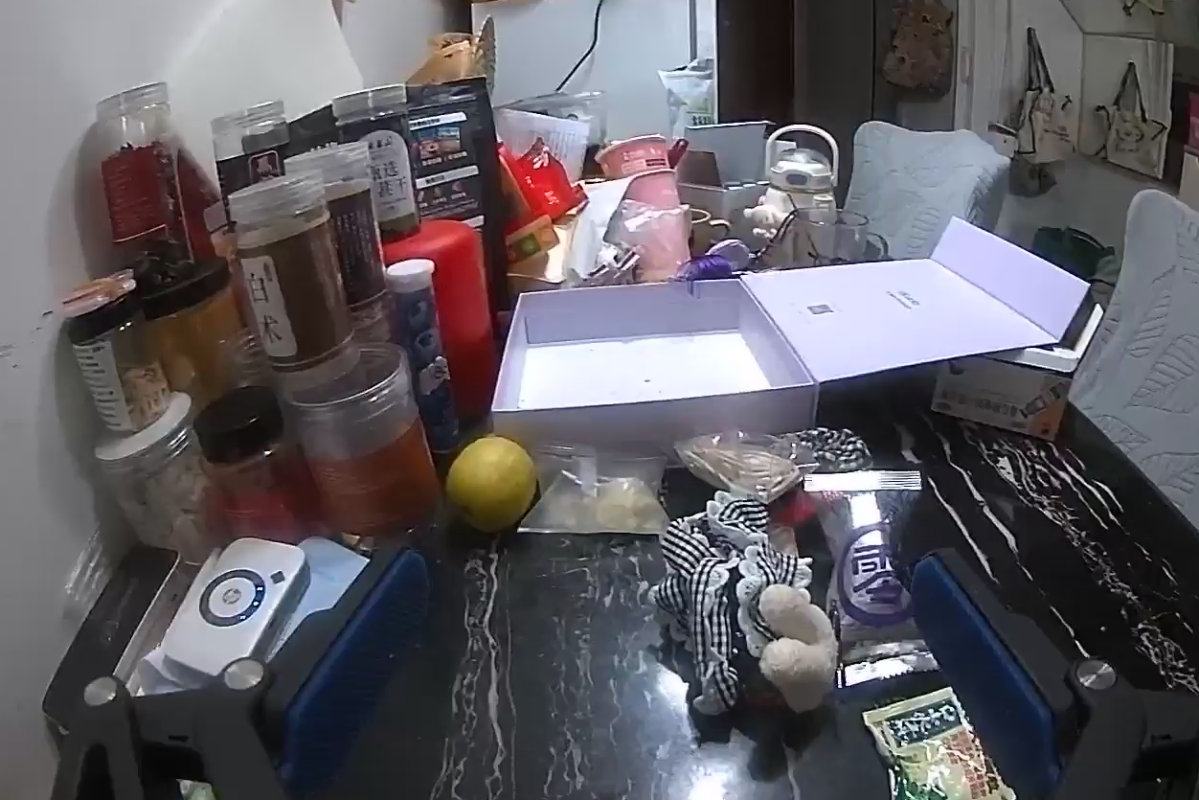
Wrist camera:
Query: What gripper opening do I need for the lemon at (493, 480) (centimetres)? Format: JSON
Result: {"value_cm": 5.3}
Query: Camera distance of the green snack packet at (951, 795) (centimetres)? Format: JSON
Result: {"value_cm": 17.9}
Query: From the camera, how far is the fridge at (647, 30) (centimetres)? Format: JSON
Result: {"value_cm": 105.6}
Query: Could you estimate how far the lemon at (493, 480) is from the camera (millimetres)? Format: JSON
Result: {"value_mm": 332}
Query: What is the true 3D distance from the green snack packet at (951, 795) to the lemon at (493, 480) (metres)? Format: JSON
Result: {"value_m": 0.293}
